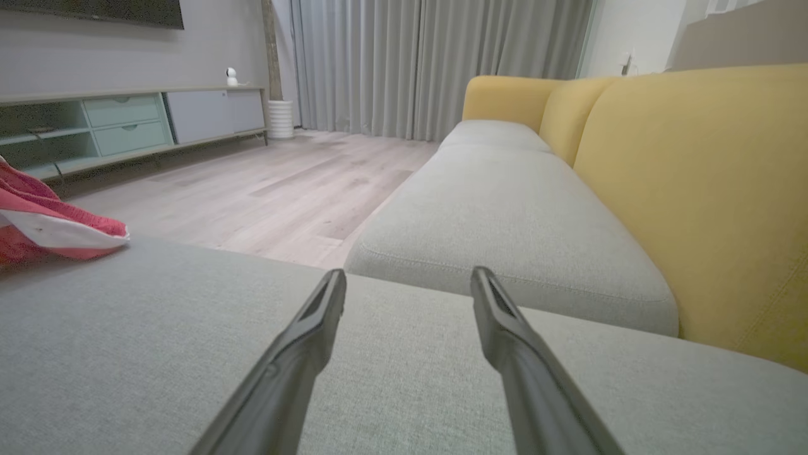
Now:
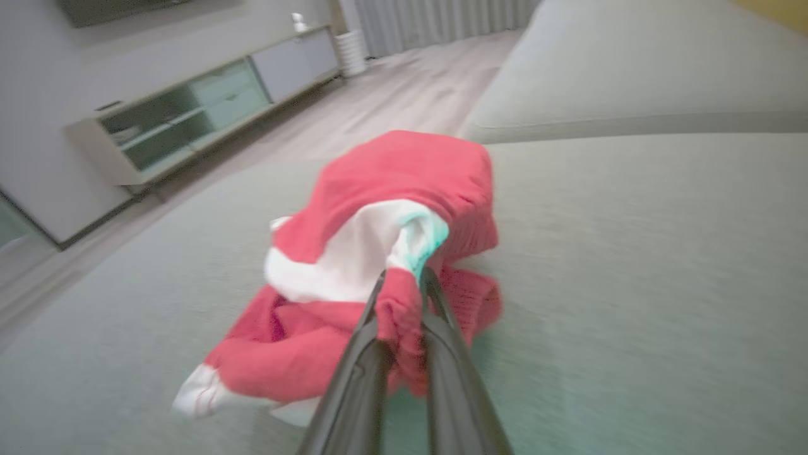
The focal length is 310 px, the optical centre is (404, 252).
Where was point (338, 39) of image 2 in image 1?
[270, 103]
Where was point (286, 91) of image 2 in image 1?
[196, 136]
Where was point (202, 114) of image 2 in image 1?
[86, 135]
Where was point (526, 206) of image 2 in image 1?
[357, 391]
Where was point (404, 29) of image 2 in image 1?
[337, 113]
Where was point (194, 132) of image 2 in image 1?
[68, 151]
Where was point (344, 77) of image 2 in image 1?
[268, 138]
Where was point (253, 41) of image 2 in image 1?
[176, 79]
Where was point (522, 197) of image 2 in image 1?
[358, 375]
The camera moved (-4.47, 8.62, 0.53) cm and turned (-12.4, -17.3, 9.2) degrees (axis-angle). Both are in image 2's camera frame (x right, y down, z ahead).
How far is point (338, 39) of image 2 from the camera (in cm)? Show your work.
Match in image 1: (270, 103)
Lens distortion: small
Corrected for the turn = (270, 103) rotated by (12.4, 17.3, -9.2) degrees = (334, 47)
Parallax in y = 47 - 39 = 8 px, too small to triangulate
Depth ~ 282.5 cm
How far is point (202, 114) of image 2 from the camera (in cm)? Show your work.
Match in image 1: (86, 135)
Lens distortion: too large to triangulate
Depth ~ 183.8 cm
